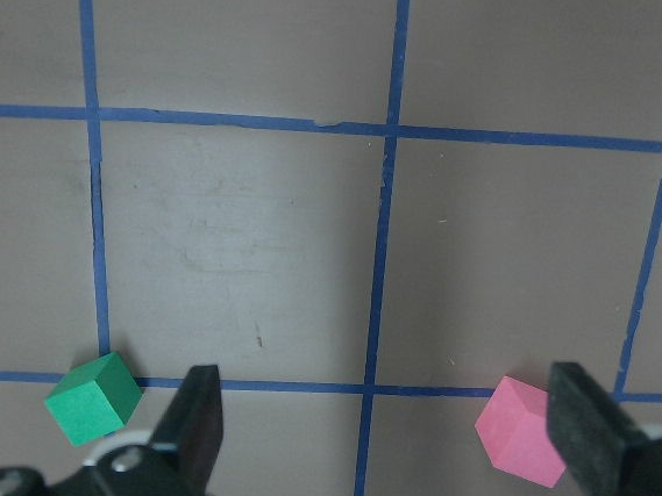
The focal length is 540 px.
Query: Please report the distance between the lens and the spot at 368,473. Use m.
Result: Approximately 0.529 m
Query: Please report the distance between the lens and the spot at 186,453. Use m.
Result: Approximately 0.115 m
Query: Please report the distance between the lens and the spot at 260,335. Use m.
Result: Approximately 0.485 m
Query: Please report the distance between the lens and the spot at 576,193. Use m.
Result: Approximately 0.459 m
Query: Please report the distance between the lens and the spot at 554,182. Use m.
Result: Approximately 0.456 m
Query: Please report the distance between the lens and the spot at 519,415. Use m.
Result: Approximately 0.457 m
